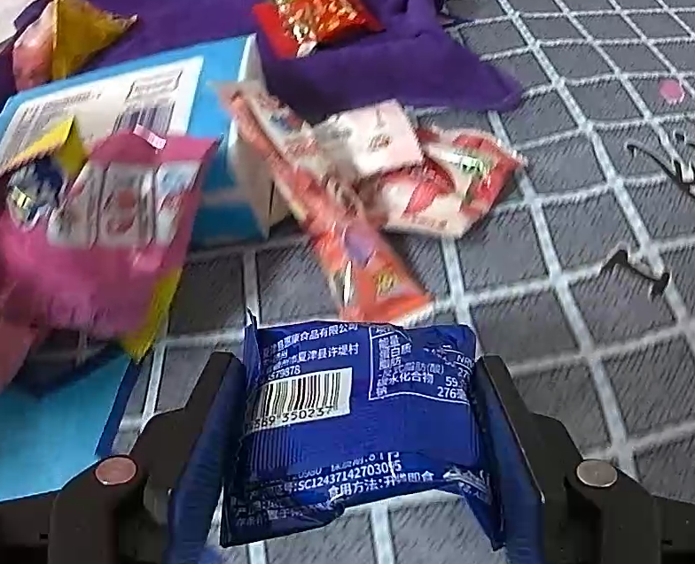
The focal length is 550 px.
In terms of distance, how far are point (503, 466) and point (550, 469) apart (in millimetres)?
12

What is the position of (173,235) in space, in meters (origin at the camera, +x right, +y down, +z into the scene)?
(-0.062, -0.016, 0.187)

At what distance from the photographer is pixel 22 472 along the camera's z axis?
193 mm

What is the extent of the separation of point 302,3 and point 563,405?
27.2 centimetres

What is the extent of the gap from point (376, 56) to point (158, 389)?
0.19 m

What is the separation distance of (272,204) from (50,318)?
107 millimetres

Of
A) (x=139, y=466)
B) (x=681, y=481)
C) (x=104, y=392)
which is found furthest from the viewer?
(x=104, y=392)

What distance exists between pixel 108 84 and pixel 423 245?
0.563 ft

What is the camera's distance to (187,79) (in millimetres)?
228

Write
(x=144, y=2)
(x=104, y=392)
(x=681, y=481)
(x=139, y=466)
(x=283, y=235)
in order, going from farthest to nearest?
(x=144, y=2)
(x=283, y=235)
(x=104, y=392)
(x=681, y=481)
(x=139, y=466)

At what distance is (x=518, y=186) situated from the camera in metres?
0.24

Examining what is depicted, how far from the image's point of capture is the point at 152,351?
0.729 ft

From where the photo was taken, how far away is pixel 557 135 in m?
0.25

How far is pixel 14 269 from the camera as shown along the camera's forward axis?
166 millimetres

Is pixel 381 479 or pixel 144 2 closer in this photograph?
pixel 381 479

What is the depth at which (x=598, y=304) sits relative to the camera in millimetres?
201

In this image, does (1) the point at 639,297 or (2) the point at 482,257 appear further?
(2) the point at 482,257

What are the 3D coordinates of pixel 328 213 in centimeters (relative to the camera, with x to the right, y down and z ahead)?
(-0.7, -2.6, 20.7)

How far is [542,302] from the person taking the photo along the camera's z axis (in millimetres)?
208

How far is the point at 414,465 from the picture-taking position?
8.9 cm

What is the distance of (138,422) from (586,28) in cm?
33.7

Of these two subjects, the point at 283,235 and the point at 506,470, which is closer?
the point at 506,470

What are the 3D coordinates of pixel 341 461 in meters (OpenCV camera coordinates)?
(-0.001, 0.031, 0.092)
